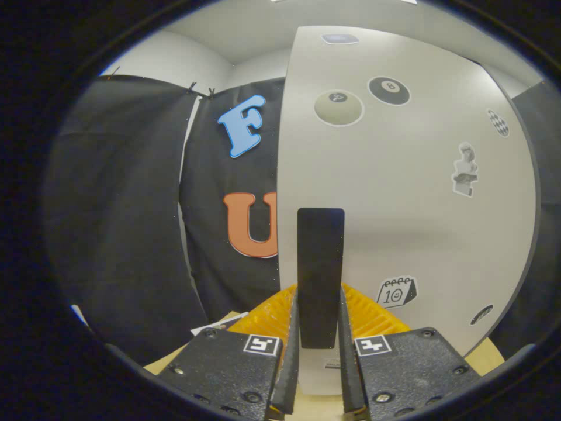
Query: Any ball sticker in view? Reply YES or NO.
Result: YES.
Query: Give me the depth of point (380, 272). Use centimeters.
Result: Point (380, 272) appears at a camera distance of 15.4 cm.
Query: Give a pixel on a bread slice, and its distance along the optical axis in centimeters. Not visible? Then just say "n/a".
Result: n/a
